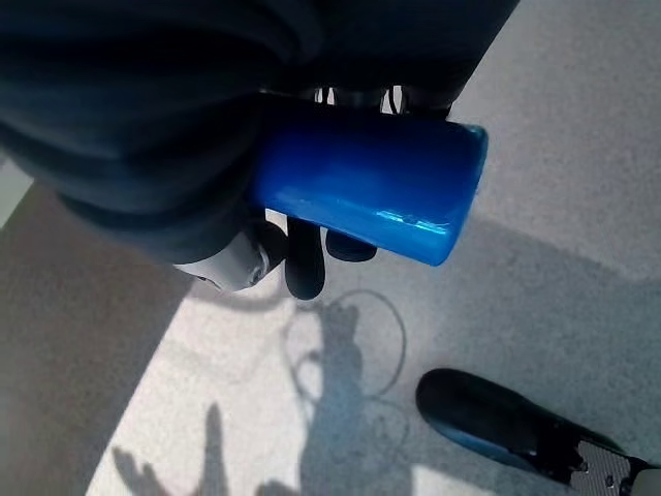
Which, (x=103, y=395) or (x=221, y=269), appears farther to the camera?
(x=103, y=395)

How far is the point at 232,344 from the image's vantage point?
43.8 centimetres

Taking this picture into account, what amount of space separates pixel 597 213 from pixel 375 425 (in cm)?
43.6

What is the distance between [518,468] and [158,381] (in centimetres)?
46.1

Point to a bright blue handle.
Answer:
[362, 186]

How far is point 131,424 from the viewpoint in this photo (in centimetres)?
41.3

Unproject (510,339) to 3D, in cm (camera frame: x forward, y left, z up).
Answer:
(42.8, -25.5, -9.8)

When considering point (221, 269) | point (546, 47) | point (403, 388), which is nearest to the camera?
point (221, 269)

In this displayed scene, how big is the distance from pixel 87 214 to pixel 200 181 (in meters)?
0.024

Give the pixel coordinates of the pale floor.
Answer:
(578, 135)

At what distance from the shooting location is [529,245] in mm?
462

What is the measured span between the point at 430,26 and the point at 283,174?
47 mm

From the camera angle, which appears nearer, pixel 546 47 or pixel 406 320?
pixel 406 320

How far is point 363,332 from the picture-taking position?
1.437 feet

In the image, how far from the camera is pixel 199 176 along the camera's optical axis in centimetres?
6.4

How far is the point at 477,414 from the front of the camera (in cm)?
38.4

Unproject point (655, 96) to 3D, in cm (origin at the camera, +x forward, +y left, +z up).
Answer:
(52.8, -56.6, 28.0)

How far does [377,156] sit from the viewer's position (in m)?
0.086

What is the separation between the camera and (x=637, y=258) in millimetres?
450
